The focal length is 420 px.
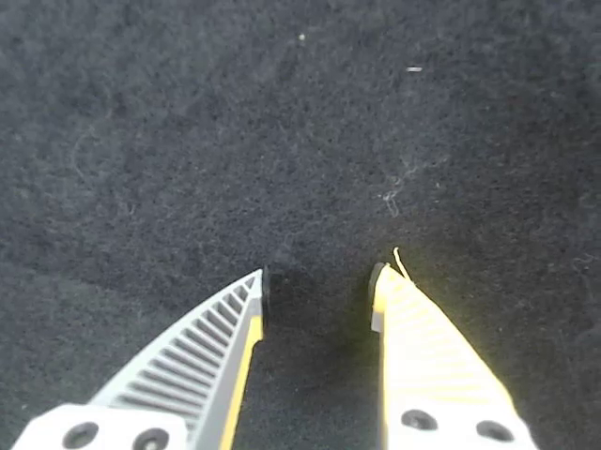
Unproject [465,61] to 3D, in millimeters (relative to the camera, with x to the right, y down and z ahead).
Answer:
(44, -44, 113)

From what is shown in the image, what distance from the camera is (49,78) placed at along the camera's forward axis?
119 millimetres

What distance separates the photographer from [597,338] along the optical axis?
0.14m

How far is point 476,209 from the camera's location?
127 millimetres

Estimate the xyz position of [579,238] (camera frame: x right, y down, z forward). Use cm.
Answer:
(8.5, 0.4, 12.9)

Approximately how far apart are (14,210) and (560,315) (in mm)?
175

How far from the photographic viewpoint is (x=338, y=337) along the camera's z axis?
5.67 inches

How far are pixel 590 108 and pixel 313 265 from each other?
0.09 m

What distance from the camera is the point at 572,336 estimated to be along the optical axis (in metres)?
0.14

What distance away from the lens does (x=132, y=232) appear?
0.437ft

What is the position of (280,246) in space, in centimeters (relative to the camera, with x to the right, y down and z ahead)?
(-0.6, 0.7, 13.4)

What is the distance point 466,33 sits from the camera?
0.11 metres

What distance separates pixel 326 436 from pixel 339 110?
0.385 feet

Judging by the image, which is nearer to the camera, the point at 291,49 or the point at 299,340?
the point at 291,49

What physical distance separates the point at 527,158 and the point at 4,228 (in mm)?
160

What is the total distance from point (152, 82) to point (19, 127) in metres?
0.04

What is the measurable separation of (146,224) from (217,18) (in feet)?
0.21

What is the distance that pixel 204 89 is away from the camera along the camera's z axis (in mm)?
119

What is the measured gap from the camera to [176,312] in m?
0.14
